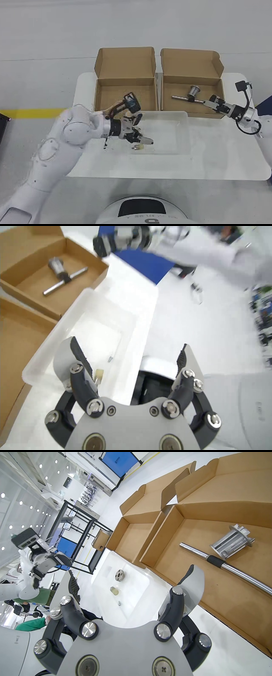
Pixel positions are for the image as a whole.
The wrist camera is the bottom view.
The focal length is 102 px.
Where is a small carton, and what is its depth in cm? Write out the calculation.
Pixel: (101, 539)
Edges: (96, 549), (106, 530)
Apparent size = sqrt((106 - 96)^2 + (549 - 530)^2) = 21 px
Actual size: about 31.3 cm
Depth = focal length * actual size / apparent size = 102 * 31.3 / 21 = 152.0 cm
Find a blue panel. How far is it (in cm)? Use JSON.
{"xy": [118, 459], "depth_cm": 317.6}
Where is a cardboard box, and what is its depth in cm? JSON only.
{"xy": [136, 536], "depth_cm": 52.2}
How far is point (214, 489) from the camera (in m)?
0.235
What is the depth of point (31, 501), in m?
4.096
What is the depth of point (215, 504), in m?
0.217
